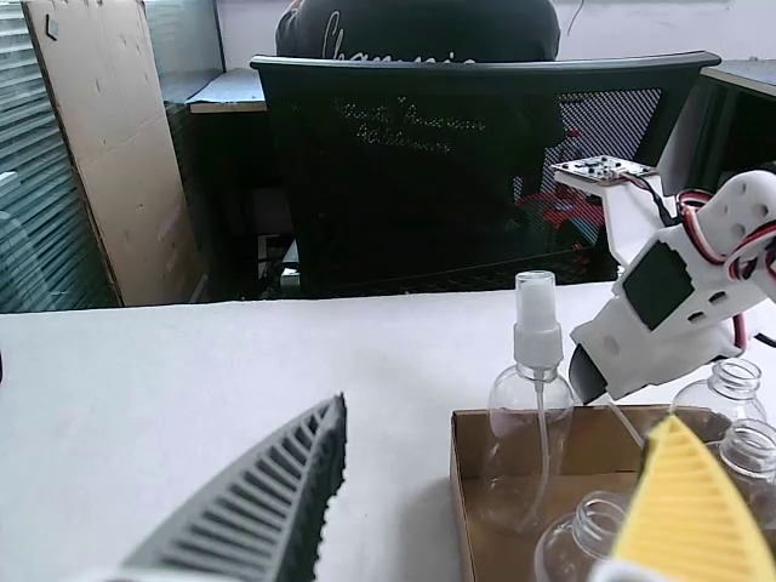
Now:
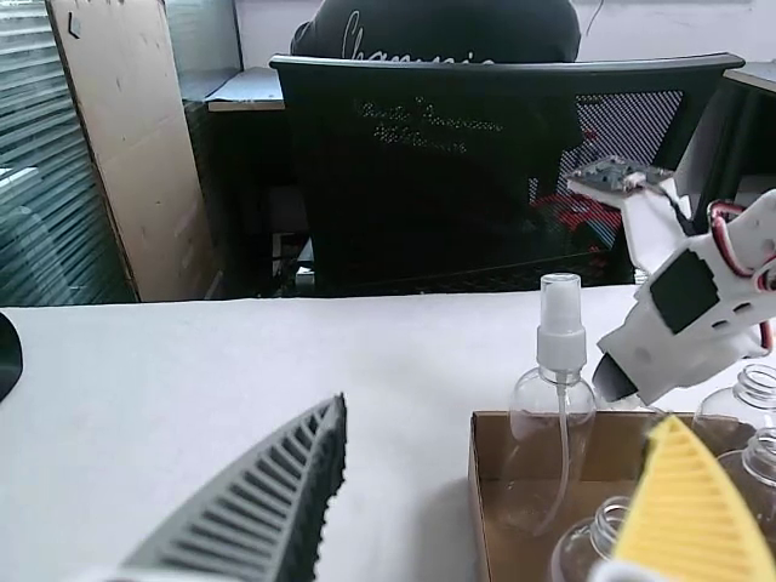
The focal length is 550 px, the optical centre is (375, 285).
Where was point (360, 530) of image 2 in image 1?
[347, 531]
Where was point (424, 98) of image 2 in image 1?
[407, 98]
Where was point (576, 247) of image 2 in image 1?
[560, 245]
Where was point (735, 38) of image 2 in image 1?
[713, 36]
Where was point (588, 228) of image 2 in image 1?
[572, 226]
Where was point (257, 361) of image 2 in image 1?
[242, 364]
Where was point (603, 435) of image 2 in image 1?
[581, 431]
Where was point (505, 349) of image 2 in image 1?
[490, 347]
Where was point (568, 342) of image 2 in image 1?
[544, 339]
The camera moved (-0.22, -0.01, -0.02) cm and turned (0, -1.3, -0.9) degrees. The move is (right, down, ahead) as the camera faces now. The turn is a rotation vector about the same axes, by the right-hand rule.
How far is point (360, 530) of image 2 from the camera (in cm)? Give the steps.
Same point in image 1: (347, 531)
Lens distortion: small
Without the rotation = (347, 531) rotated by (0, 1.3, 0.9) degrees = (356, 530)
Disparity in x = 356 - 360 = -4 px, too small to triangulate
Estimated depth ≈ 31.0 cm
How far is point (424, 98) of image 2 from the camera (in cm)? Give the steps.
Same point in image 1: (407, 98)
Lens distortion: small
Without the rotation = (407, 98) rotated by (0, 1.3, 0.9) degrees = (422, 98)
Disparity in x = 422 - 424 = -2 px, too small to triangulate
Estimated depth ≈ 55.3 cm
